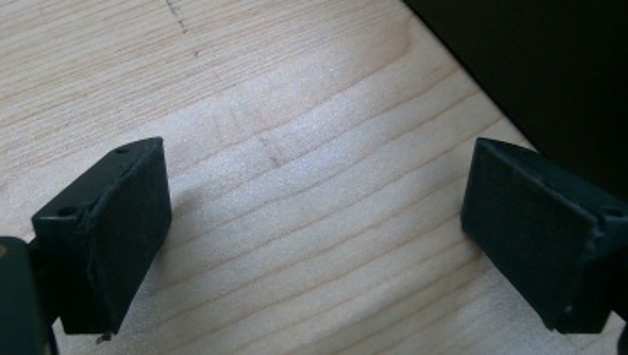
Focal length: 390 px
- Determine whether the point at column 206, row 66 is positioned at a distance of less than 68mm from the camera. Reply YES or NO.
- NO
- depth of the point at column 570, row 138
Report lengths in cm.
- It's 10.7cm away.
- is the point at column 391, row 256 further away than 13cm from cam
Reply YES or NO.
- NO
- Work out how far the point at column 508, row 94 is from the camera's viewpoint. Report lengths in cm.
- About 11.8cm.
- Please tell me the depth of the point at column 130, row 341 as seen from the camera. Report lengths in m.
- The depth is 0.092m.
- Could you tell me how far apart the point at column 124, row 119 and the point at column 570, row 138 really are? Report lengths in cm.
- Best guess: 12.7cm.
